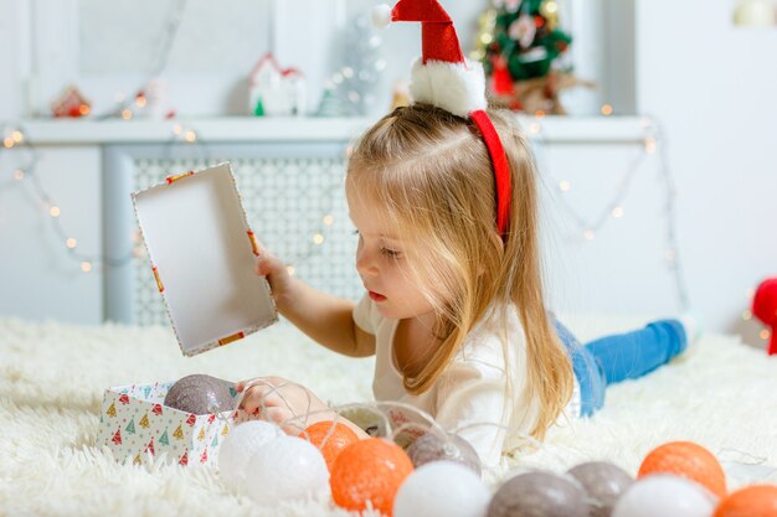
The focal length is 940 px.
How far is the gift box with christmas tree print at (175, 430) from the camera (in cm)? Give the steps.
Edges: (99, 416), (232, 426)
Real size ≈ 13.0 cm
Size in pixels = sqrt((232 - 99)^2 + (426 - 416)^2) = 133 px
Depth = focal length * real size / size in pixels = 940 * 13.0 / 133 = 91.9 cm
